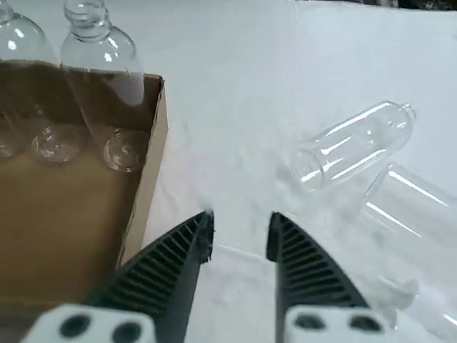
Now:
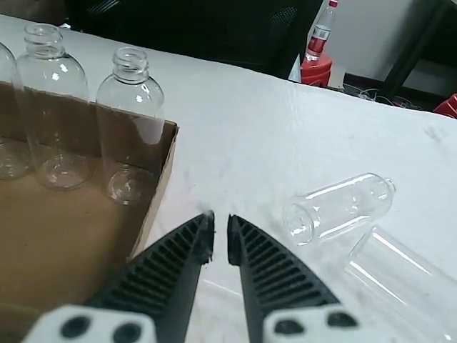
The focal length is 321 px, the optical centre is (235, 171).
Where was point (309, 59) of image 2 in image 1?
out of view
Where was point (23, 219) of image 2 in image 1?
[22, 199]
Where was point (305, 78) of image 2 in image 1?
out of view
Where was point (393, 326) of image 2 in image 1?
[413, 264]
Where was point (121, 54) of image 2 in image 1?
[74, 6]
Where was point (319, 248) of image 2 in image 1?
[332, 192]
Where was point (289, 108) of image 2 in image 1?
[292, 34]
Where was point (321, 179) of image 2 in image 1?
[332, 114]
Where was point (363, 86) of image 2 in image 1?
out of view
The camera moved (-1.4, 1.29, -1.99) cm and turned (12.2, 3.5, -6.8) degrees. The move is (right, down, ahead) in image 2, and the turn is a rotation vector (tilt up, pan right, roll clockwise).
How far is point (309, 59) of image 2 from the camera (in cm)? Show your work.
In image 1: out of view, so can't triangulate
Depth by eye ≈ 140.8 cm
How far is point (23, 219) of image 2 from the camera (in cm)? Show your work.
In image 1: (22, 199)
Lens distortion: small
Corrected for the turn = (22, 199) rotated by (-12.2, -3.5, 6.8) degrees = (-22, 244)
Shift in x = -22 − 23 = -45 px
Pixels from centre = -22 − 235 = -257 px
Depth = (focal length × move right − pixels from centre × move ahead) ÷ shift = (321 × (-1.4) − (-257) × (-1.99)) ÷ (-45) = (-449.4 − 511.43) ÷ (-45) = -960.83 ÷ (-45) = 21.4 cm
